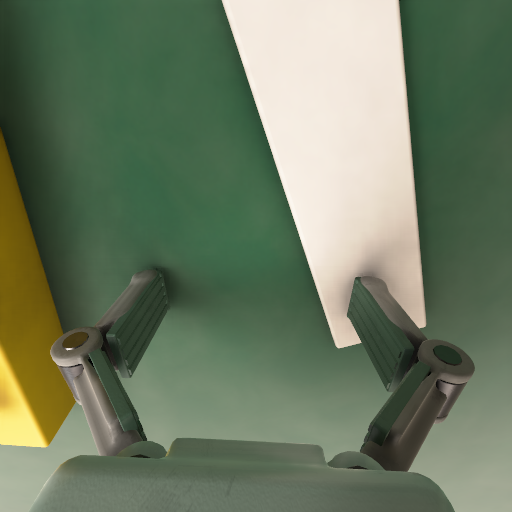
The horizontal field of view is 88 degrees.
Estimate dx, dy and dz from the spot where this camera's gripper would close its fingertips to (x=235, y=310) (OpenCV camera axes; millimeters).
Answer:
(-13, 12, 11)

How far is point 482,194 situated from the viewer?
11.4 cm

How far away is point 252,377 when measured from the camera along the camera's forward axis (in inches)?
6.88

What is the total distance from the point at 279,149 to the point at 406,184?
5.3 cm

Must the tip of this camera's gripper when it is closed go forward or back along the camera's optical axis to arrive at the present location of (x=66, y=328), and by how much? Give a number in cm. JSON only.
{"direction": "forward", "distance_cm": 1.8}

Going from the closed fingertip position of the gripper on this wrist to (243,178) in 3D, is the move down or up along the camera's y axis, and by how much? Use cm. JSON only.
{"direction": "up", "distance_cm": 5.1}

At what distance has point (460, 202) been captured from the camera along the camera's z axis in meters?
0.116

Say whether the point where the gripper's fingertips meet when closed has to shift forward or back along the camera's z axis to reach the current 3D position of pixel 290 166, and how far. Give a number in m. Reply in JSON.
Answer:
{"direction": "back", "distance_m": 0.034}

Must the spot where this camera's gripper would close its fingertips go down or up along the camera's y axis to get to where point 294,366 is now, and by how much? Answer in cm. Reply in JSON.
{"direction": "down", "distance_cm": 5.3}

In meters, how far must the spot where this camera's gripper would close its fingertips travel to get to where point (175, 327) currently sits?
0.057

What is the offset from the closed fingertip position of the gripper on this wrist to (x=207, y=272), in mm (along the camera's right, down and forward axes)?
(-27, -10, -1)

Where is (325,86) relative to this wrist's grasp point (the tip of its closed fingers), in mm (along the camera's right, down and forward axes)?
(22, -75, -47)

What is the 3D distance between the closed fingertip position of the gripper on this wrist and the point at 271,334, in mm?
36

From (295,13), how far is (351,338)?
0.469 feet

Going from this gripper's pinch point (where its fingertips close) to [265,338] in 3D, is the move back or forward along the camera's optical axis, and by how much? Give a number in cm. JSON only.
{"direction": "forward", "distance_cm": 2.2}

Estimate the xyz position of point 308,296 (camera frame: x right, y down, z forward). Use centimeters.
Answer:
(2.8, 2.2, 14.2)

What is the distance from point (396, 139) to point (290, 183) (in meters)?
0.041

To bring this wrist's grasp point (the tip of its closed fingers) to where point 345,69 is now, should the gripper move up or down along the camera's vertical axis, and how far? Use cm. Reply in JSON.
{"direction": "up", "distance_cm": 8.0}

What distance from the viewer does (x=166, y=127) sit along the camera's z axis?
0.334 feet

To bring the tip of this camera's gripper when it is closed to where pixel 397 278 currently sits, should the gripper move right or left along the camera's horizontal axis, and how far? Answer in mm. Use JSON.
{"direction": "right", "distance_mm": 67}
